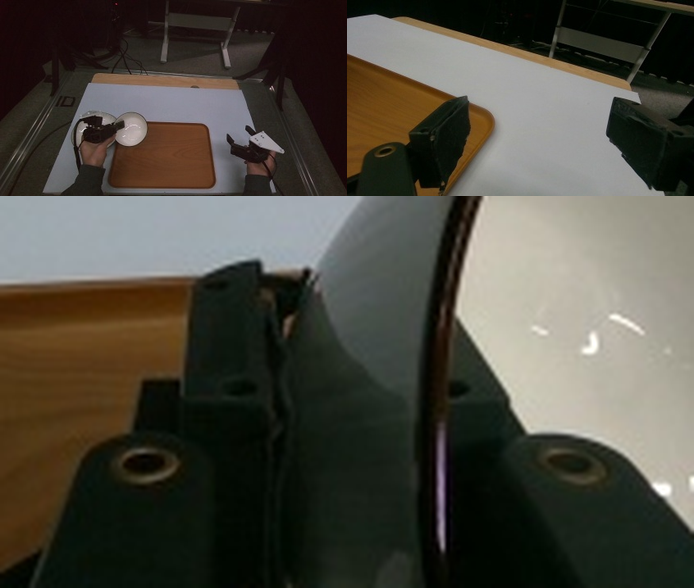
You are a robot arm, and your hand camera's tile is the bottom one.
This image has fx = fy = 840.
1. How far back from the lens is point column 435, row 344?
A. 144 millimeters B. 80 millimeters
B. 80 millimeters
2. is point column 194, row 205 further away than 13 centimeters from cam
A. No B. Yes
B. Yes
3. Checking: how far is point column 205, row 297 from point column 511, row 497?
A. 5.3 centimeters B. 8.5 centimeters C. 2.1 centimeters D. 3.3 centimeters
A. 5.3 centimeters
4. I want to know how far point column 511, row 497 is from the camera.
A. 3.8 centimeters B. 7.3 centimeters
B. 7.3 centimeters
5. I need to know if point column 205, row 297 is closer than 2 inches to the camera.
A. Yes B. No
B. No
